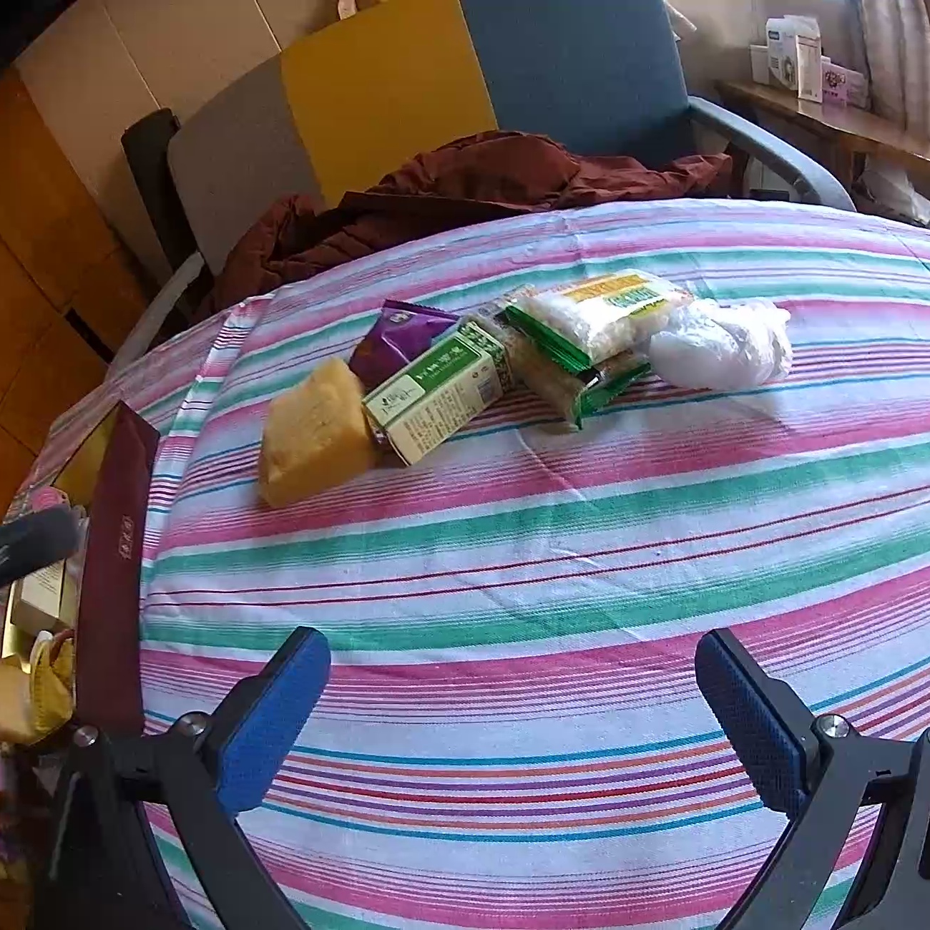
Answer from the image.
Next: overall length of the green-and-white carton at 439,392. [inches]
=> 3.0 inches
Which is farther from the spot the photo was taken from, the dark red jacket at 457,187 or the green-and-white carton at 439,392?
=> the dark red jacket
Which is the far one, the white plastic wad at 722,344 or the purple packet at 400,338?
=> the purple packet
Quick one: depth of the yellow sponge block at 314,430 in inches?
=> 7.9 inches
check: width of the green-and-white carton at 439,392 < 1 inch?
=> no
